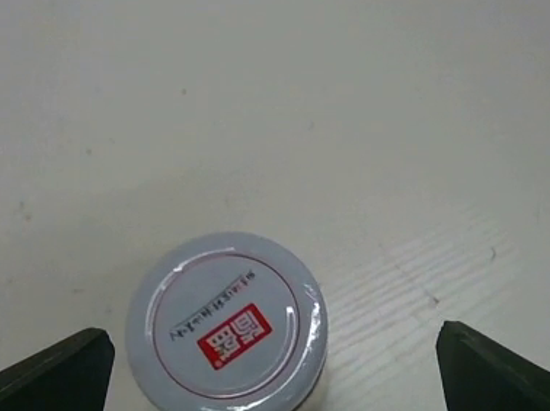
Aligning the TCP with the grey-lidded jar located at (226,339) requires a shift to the left.
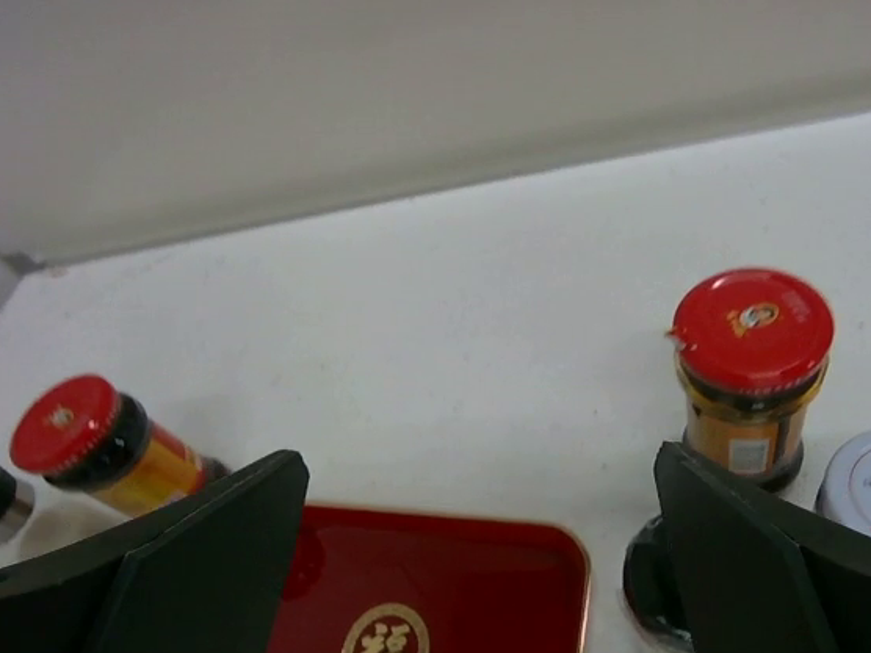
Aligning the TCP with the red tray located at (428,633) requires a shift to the left.
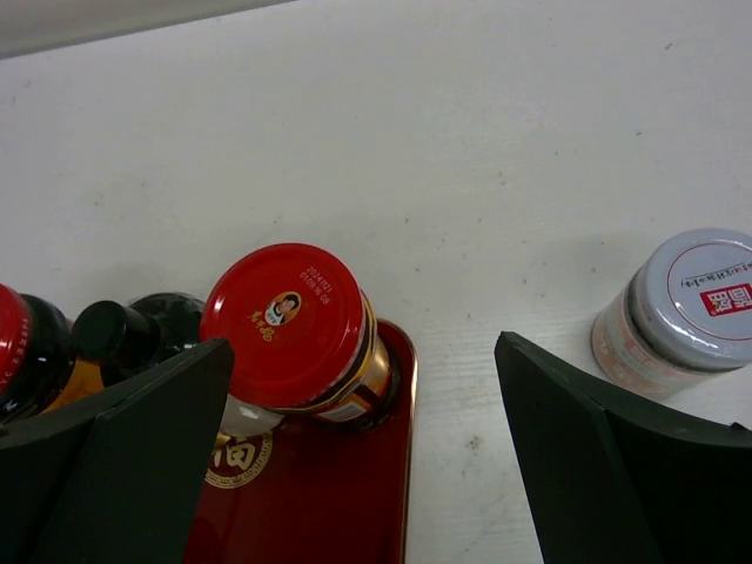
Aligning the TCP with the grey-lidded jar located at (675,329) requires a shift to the right.
